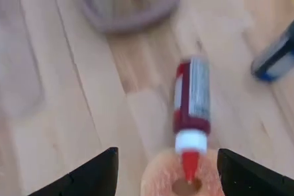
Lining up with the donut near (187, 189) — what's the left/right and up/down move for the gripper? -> I'd say 2.6cm right and 7.4cm down.
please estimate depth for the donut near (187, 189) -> 19.8cm from the camera.
